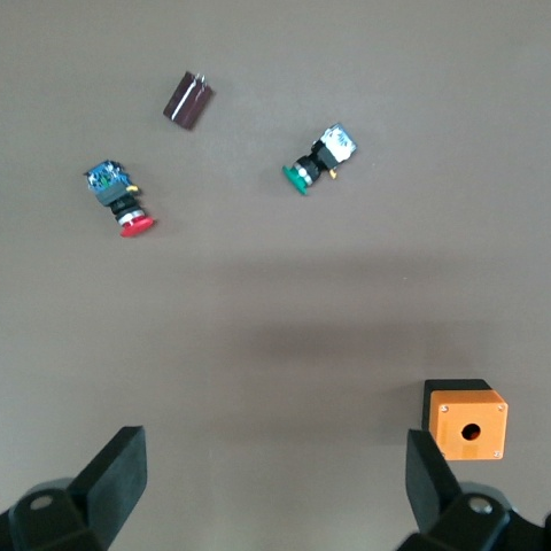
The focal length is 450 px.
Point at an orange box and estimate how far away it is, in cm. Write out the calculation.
Location: (465, 413)
Endpoints: (465, 380), (465, 459)
Apparent size = 459 - 380 = 79 px
True size ≈ 9.1 cm
Distance = focal length × true size / apparent size = 450 × 9.1 / 79 = 51.8 cm
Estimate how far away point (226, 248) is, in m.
0.514
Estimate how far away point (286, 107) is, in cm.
48.1
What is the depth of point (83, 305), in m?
0.527
